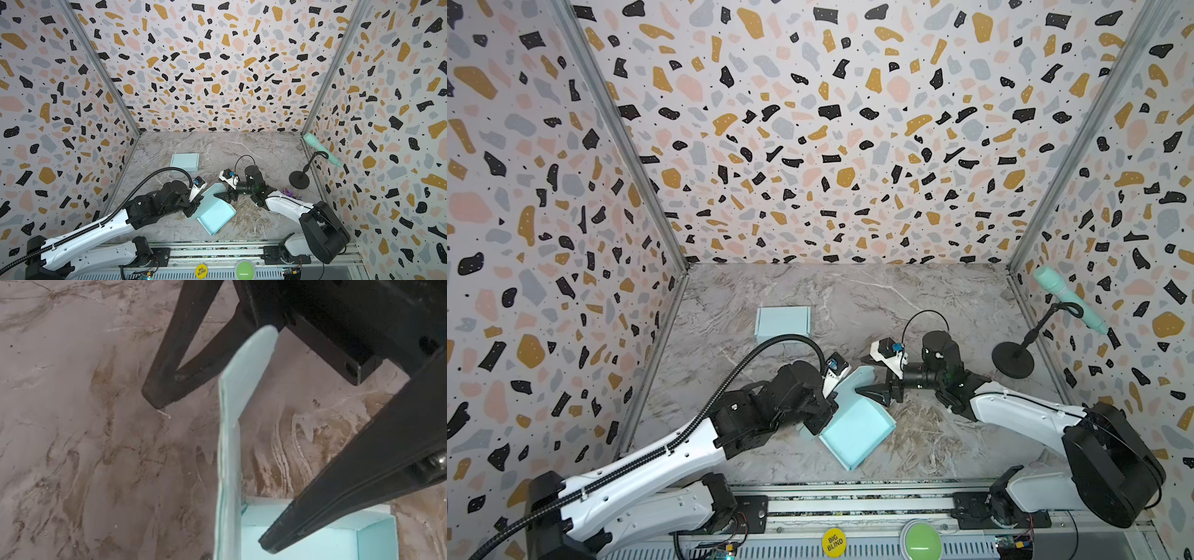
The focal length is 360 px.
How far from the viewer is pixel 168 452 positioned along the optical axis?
1.093 ft

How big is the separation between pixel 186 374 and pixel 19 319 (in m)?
0.33

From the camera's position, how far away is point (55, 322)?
41.8 cm

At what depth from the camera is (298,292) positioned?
181mm

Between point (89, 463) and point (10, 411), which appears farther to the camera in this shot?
point (10, 411)

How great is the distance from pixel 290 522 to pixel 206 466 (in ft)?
0.69

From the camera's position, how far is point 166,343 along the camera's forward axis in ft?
0.52

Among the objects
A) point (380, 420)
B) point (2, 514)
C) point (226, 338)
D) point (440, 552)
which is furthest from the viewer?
point (2, 514)

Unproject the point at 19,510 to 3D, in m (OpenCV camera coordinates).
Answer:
(-0.177, 0.074, 0.306)

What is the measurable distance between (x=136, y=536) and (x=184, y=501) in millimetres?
49

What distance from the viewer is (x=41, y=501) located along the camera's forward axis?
12.24 inches

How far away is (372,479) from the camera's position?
0.358 ft

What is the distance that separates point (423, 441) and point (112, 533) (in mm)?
257

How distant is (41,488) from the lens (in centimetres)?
31.7

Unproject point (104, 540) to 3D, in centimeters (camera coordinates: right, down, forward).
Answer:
(-10.0, 9.5, 29.1)

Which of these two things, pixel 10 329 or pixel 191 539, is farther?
pixel 10 329

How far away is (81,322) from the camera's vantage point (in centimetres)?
41.6

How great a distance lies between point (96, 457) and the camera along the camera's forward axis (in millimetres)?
332

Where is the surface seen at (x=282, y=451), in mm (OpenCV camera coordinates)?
(53, 29, 332)

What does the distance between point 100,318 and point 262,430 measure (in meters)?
0.21

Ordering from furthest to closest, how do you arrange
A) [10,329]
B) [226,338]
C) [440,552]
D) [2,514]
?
[10,329], [2,514], [440,552], [226,338]
